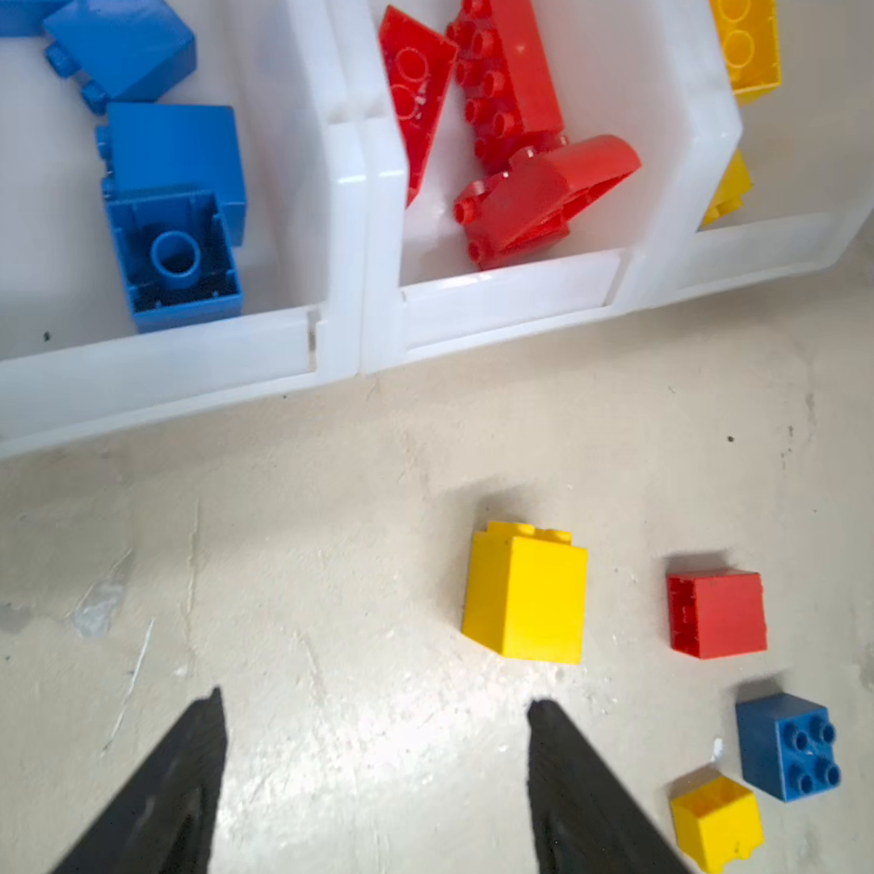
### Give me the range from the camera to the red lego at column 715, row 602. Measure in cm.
23.3

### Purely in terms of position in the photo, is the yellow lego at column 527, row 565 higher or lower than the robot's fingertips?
higher

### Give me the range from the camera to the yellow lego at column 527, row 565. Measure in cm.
19.1

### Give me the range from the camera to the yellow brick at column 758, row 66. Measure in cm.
21.8

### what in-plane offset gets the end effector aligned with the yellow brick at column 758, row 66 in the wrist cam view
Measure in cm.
15.6 right, 11.0 up

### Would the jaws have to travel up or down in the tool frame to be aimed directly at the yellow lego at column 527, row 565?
down

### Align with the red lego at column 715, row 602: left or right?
right

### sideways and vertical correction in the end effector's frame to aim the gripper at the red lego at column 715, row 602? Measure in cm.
14.6 right, 8.1 down

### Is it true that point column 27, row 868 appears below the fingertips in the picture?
yes

